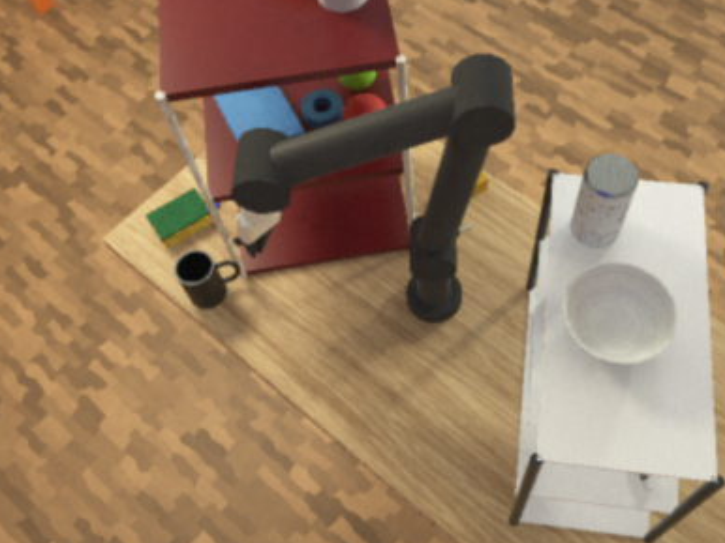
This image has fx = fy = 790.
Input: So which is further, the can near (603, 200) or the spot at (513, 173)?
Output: the spot at (513, 173)
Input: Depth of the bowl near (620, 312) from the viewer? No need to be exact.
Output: 97 centimeters
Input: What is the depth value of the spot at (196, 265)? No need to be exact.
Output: 141 centimeters
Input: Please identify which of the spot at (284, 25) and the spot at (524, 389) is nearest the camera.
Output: the spot at (284, 25)
